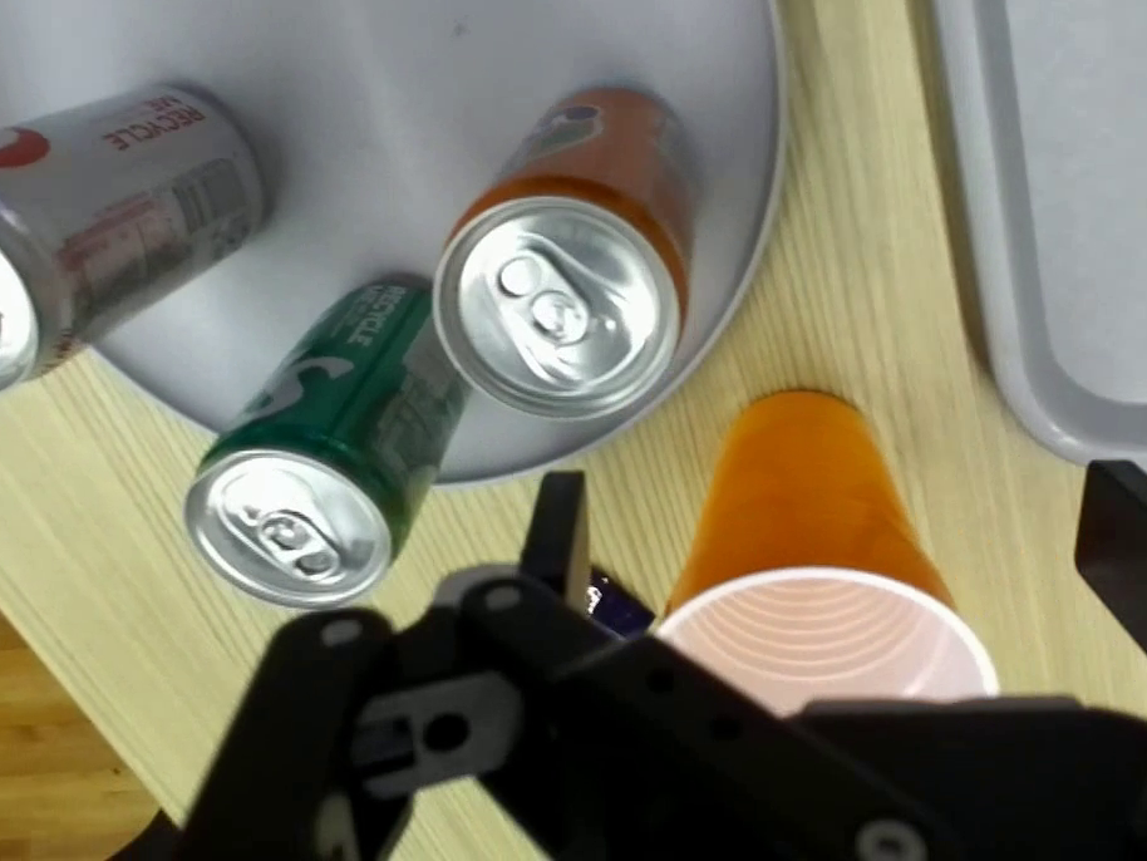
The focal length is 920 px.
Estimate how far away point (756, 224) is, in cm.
28.4
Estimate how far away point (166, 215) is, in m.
0.25
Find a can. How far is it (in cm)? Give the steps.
Location: (32, 231)
Edge pixels: (16, 126), (83, 342)
Size in the image = √((83 - 16)² + (342 - 126)²) = 226 px
Real size ≈ 5.6 cm
Depth = focal length × real size / size in the image = 920 × 5.6 / 226 = 22.8 cm
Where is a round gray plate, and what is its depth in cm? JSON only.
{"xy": [388, 65], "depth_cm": 27.9}
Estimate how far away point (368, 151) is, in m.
0.29
